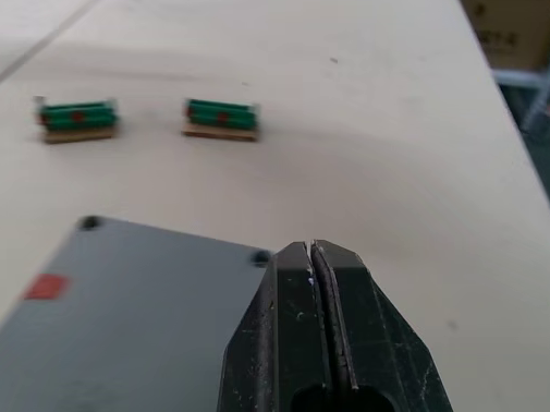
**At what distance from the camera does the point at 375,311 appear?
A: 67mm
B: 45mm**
A

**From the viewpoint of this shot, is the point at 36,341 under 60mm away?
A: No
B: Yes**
A

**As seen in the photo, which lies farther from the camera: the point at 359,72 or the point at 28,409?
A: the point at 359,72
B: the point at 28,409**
A

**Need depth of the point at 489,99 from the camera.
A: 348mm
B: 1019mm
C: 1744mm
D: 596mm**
A

